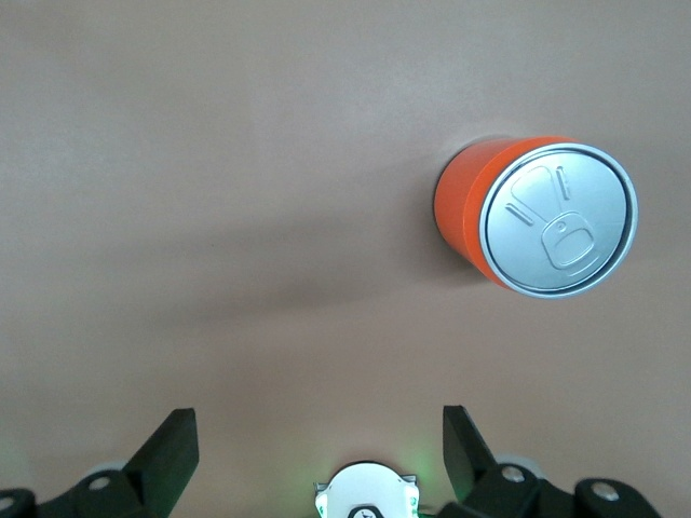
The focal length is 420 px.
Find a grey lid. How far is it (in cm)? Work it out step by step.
Pixel: (559, 210)
Edges: (500, 278), (616, 163)
Size in the image = √((616 - 500)² + (278 - 163)²) = 163 px
Real size ≈ 16.1 cm
Distance from the camera = focal length × real size / size in the image = 420 × 16.1 / 163 = 41.5 cm
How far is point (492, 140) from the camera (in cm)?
58.0
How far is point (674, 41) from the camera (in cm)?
56.5
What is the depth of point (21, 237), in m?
0.65
